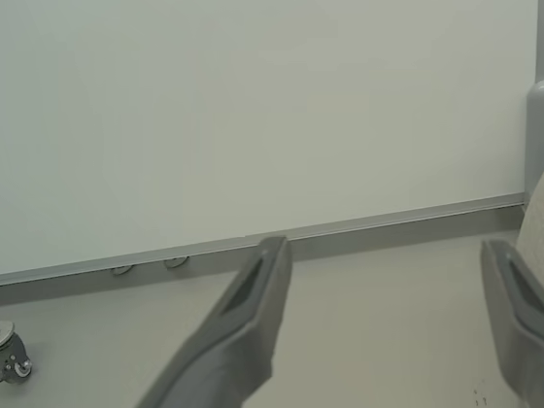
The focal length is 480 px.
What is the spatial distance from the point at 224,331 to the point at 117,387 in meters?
0.667

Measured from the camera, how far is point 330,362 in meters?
0.592

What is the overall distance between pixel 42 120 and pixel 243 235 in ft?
0.945

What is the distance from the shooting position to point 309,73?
57.7cm

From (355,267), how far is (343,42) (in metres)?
0.332

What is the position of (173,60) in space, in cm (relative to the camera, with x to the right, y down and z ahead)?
(-10.8, -16.4, 59.7)

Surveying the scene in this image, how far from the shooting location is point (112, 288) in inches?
34.47

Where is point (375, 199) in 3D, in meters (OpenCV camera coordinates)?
(0.145, -0.008, 0.662)

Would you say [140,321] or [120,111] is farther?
[140,321]

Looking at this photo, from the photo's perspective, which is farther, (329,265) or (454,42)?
(329,265)

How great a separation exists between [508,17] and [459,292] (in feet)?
1.138

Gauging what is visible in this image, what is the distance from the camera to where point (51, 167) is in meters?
0.707

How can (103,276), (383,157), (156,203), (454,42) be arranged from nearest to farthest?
(454,42) → (383,157) → (156,203) → (103,276)

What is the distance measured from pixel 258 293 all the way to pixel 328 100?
525mm

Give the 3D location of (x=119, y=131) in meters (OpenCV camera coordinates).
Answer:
(-0.186, -0.090, 0.661)

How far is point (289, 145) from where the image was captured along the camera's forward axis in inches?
24.97

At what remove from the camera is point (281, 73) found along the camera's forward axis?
0.583 meters

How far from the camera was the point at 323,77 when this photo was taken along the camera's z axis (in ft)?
1.892

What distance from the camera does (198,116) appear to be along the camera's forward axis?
63.0 cm

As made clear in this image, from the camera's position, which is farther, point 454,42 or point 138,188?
point 138,188

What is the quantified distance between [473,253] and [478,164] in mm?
142

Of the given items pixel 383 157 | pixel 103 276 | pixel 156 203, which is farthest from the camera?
pixel 103 276

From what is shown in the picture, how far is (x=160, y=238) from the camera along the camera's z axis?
75.4cm
